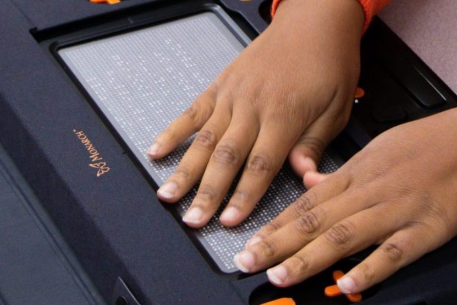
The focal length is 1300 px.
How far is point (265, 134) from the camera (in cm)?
80.8
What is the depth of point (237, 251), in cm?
75.5
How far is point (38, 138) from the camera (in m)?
0.80
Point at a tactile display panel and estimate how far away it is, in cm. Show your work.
Location: (164, 93)
Edges: (126, 32), (257, 229)
Span in the image = √((257 − 126)² + (229 − 32)²) = 237 px
True span ≈ 15.5 cm
Depth = focal length × true span / span in the image = 1300 × 15.5 / 237 = 85.0 cm
